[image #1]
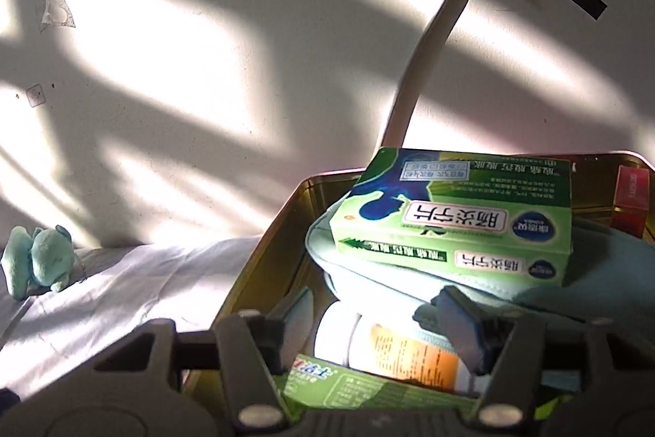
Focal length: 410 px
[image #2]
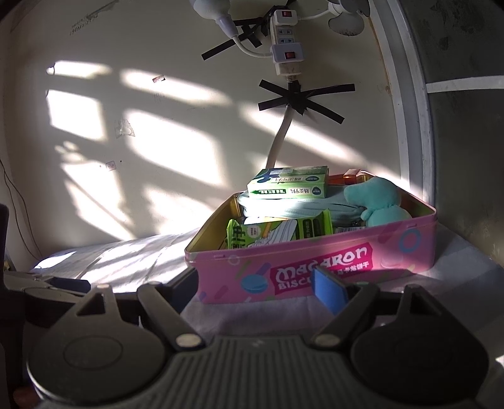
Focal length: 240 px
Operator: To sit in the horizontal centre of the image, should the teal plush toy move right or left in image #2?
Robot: Left
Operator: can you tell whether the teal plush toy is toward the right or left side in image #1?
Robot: Left
